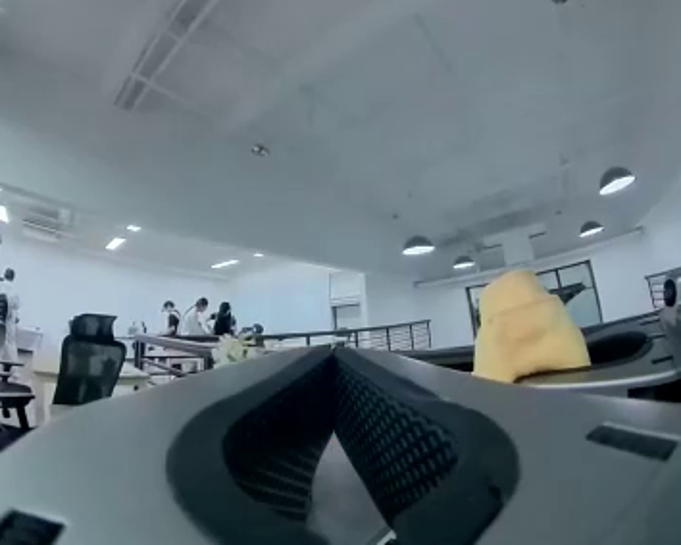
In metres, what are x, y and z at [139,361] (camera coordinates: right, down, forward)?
(-1.911, 0.941, 2.526)

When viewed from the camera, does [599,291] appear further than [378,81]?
Yes

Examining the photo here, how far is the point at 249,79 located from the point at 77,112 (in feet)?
6.022

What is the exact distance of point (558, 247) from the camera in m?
5.493

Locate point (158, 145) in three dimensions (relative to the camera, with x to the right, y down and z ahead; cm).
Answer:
(-205.2, -133.1, 269.3)

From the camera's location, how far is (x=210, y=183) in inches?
127.27

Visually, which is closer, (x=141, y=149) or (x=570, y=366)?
(x=570, y=366)

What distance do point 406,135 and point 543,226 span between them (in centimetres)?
393.5

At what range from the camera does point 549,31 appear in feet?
5.967

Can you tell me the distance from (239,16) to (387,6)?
128.7 centimetres

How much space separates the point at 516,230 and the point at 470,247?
43.18 inches

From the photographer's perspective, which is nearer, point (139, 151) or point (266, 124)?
point (139, 151)

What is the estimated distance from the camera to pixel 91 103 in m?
2.061

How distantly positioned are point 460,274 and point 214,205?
5222mm

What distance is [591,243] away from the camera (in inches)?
205.80

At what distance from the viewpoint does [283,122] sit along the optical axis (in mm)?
3136

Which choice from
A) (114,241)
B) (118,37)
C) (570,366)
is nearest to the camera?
(570,366)

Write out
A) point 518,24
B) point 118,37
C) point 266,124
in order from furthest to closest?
1. point 266,124
2. point 518,24
3. point 118,37

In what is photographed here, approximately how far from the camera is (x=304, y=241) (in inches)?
173.69

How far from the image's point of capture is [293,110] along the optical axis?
2.959 m

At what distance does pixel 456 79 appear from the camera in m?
2.533

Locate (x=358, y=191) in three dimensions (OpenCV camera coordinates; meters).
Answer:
(0.314, -1.348, 4.737)

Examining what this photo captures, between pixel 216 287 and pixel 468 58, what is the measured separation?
235.16 inches
